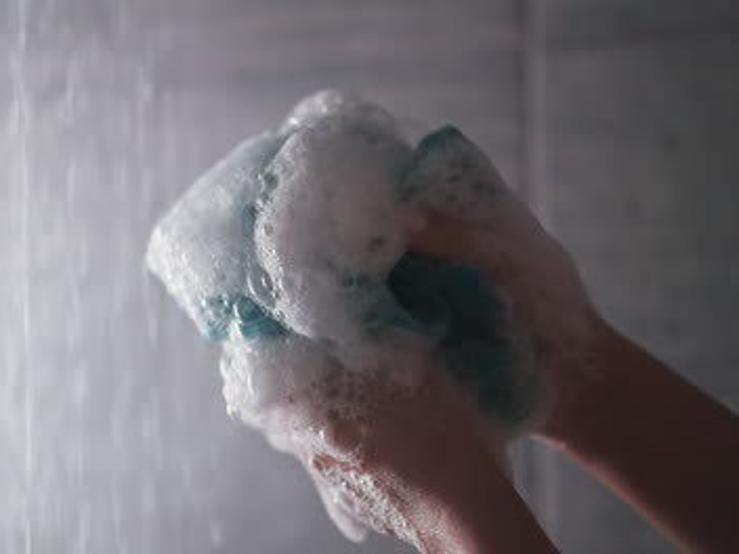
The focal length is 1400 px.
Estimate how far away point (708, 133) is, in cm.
64.2
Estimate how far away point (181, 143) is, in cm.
69.8
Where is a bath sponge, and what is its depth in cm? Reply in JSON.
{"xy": [341, 271], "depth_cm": 51.8}
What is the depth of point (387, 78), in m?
0.679
